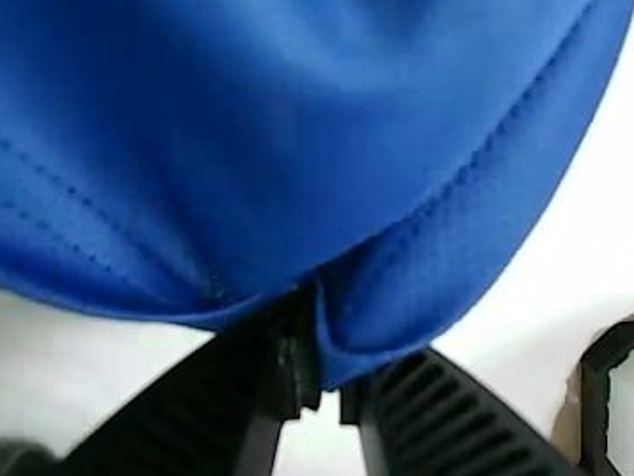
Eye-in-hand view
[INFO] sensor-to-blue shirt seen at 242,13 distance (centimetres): 10
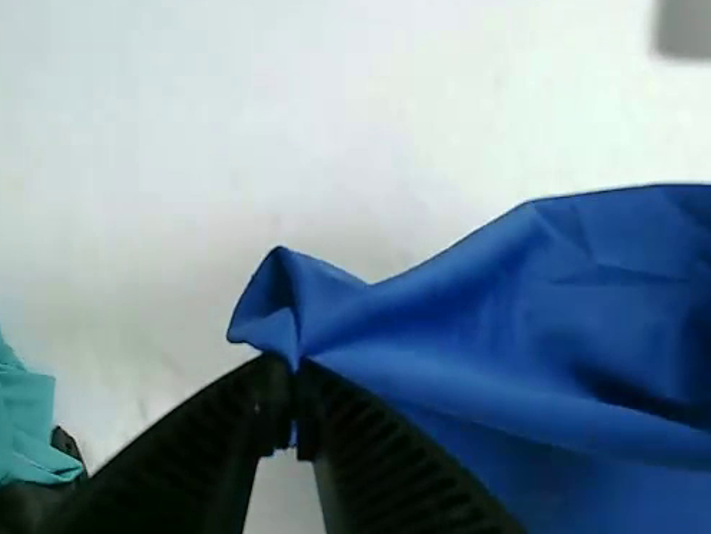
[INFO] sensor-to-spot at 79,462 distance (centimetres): 32
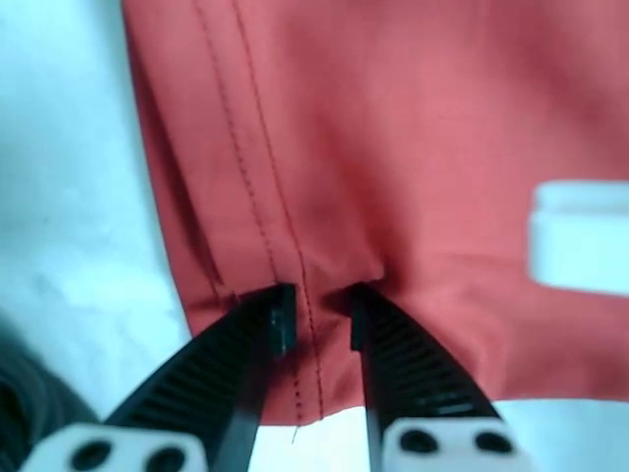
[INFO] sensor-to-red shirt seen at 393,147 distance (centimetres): 11
